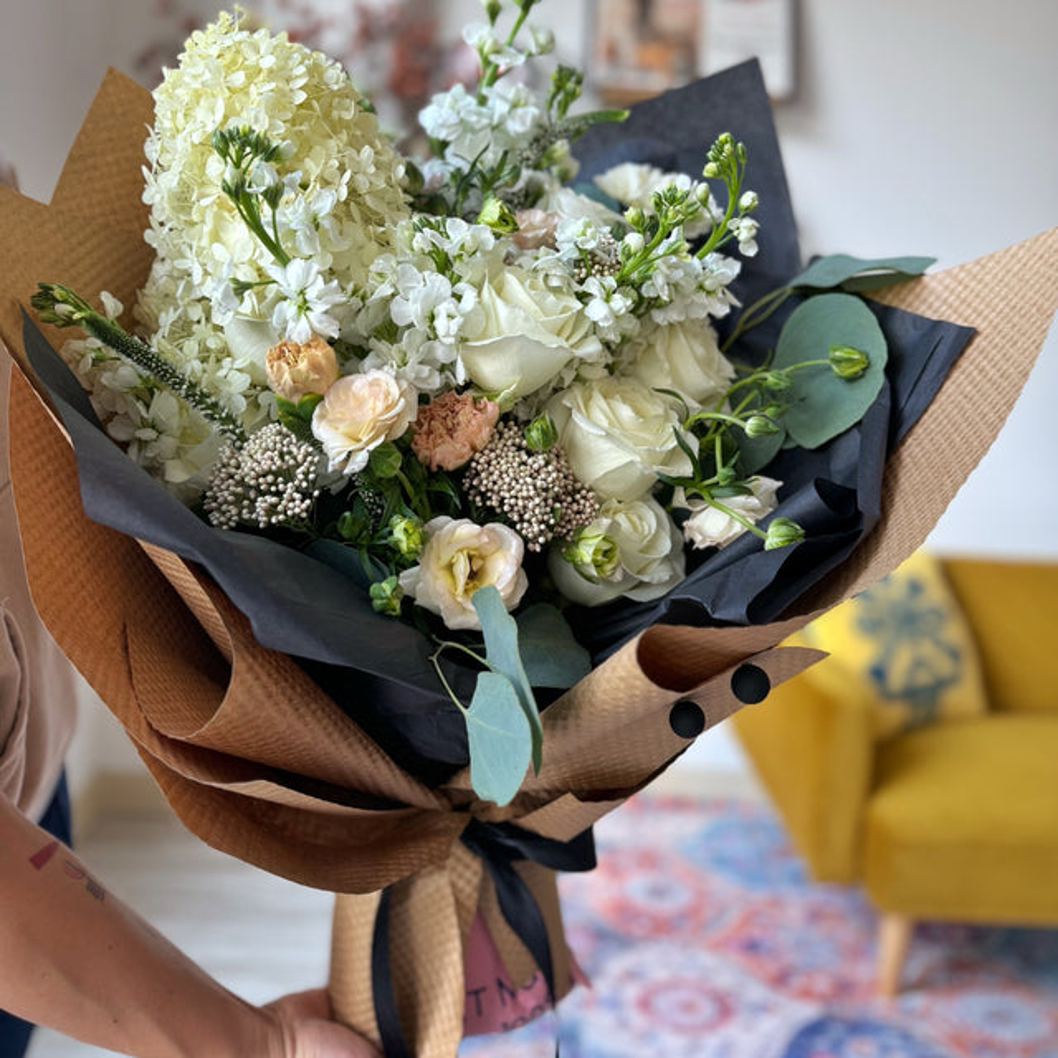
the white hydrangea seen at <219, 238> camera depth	0.785 m.
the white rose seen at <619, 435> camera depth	0.790 m.
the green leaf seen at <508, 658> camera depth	0.723 m.
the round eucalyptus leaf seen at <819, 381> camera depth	0.867 m.
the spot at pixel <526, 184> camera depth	0.897 m.
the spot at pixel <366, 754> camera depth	0.790 m.
